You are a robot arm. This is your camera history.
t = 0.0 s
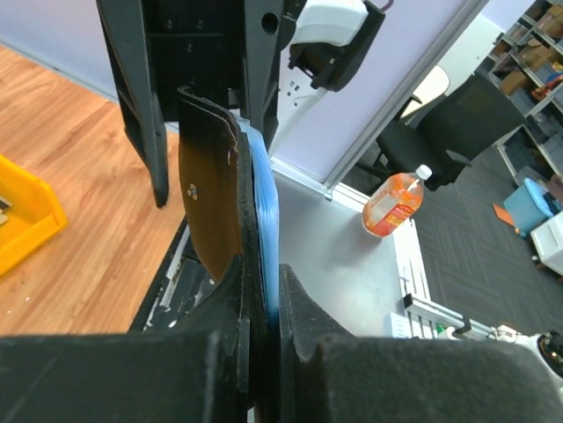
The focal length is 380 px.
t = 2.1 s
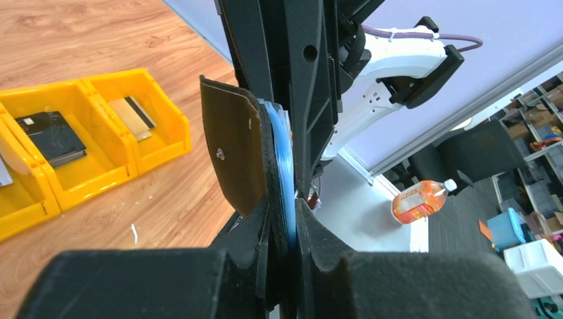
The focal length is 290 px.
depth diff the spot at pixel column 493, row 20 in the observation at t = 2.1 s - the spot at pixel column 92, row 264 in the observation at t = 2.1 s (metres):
0.61
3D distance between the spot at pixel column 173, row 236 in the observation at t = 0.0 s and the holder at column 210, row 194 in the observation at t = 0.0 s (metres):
0.53
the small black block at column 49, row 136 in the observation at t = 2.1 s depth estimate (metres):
0.44
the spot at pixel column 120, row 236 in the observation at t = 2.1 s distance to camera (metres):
0.45
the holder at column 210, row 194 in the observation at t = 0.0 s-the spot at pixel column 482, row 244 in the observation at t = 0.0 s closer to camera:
holder at column 210, row 194 in the observation at t = 0.0 s
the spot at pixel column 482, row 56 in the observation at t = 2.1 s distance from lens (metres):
0.69
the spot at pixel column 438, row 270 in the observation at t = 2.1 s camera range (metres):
0.03
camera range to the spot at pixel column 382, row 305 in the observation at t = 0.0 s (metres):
0.82
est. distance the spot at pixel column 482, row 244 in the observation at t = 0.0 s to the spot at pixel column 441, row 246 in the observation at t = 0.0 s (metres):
0.57
